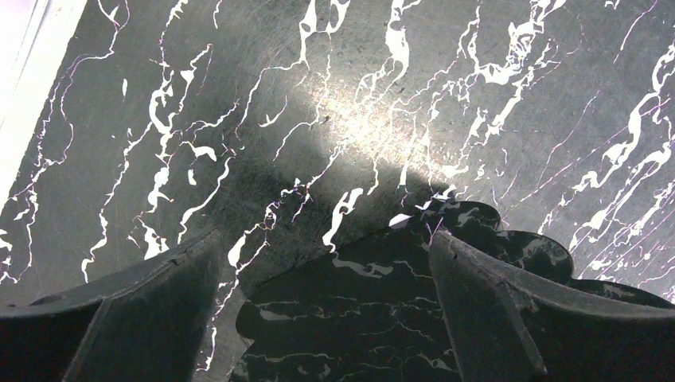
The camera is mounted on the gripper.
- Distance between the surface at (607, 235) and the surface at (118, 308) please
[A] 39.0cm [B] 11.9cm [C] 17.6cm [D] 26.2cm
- A
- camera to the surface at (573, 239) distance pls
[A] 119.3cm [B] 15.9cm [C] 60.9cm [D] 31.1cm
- D
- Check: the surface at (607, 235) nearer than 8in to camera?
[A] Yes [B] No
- B
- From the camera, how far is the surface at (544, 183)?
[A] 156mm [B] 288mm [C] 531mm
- B
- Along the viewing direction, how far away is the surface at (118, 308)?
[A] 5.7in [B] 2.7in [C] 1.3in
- B
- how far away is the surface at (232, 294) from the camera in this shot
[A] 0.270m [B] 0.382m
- A
